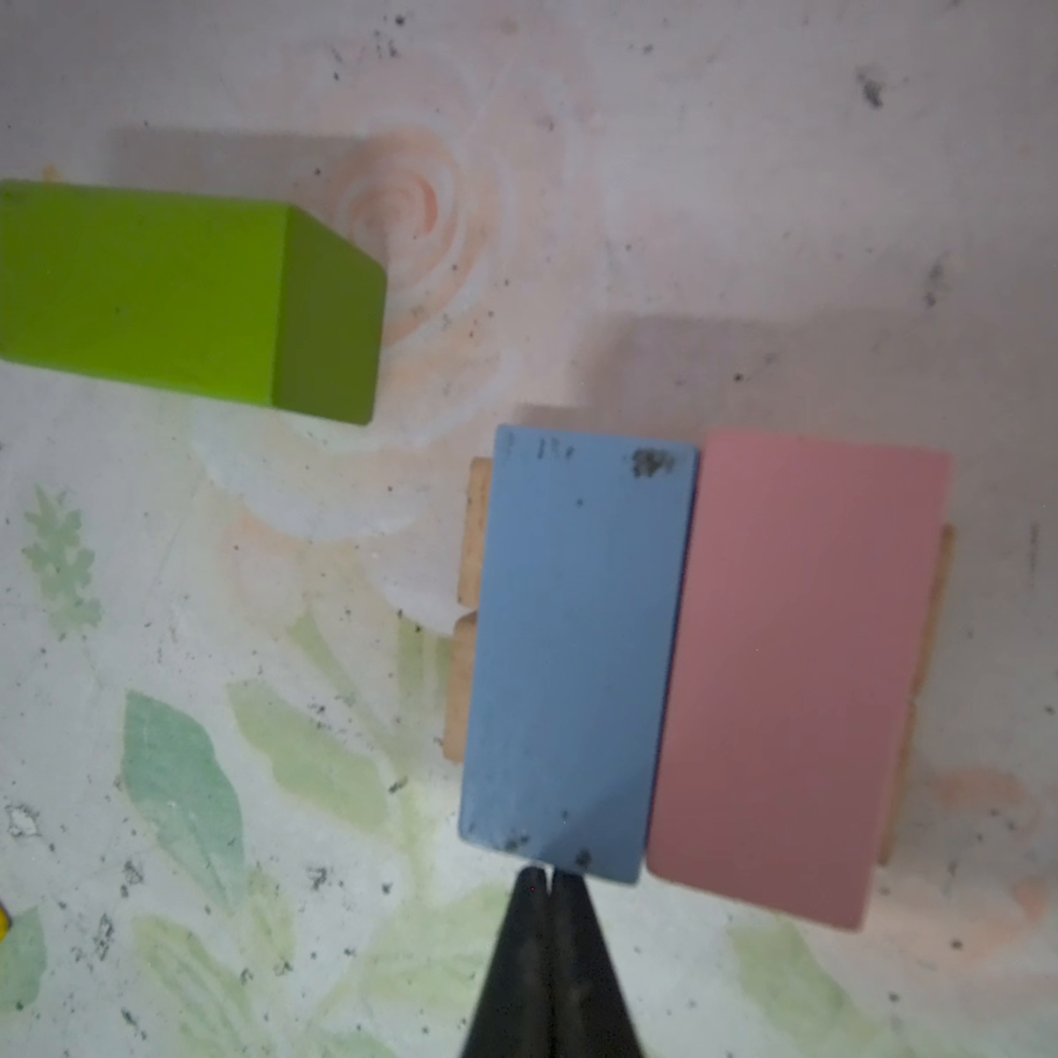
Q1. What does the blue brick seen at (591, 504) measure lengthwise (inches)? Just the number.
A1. 2.3

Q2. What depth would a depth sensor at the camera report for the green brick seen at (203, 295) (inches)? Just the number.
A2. 3.7

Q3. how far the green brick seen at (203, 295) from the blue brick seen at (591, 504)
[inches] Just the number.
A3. 2.8

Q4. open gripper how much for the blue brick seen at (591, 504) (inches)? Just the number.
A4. 1.1

